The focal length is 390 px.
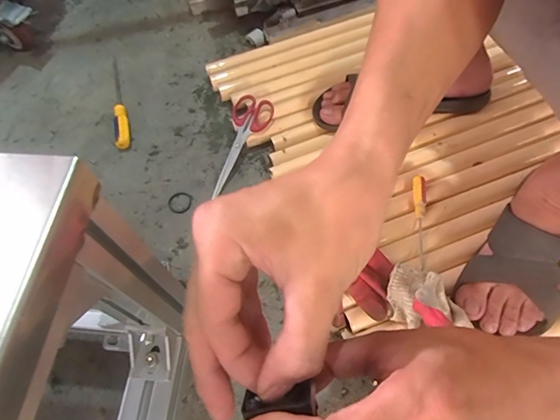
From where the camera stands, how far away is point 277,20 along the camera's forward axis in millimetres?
737

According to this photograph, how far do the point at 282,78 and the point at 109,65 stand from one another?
0.333 m

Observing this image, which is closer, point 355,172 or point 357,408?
point 357,408

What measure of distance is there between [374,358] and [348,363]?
1.4 cm

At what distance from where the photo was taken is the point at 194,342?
0.613 ft

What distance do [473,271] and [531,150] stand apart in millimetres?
231

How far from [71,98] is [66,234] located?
625 millimetres

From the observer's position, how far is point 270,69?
2.212 feet

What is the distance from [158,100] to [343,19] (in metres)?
0.374

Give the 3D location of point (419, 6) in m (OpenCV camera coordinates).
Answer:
(0.083, -0.121, 0.232)

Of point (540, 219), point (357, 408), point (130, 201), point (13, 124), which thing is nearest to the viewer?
point (357, 408)

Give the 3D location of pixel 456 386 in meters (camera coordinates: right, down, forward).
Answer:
(0.069, 0.069, 0.152)

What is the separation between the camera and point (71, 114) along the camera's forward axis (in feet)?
2.228

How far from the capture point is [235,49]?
2.435 ft

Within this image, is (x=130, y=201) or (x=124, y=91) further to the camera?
(x=124, y=91)

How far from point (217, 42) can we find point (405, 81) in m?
0.623

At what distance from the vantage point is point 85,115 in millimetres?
678

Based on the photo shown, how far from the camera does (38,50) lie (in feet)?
2.487

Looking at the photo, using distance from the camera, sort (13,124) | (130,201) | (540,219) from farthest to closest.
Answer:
(13,124) → (130,201) → (540,219)

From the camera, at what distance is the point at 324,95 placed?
608 mm

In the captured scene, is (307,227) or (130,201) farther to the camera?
(130,201)

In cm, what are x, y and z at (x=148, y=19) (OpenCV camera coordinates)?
(-27.0, -39.0, 79.9)

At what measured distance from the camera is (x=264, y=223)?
0.166m
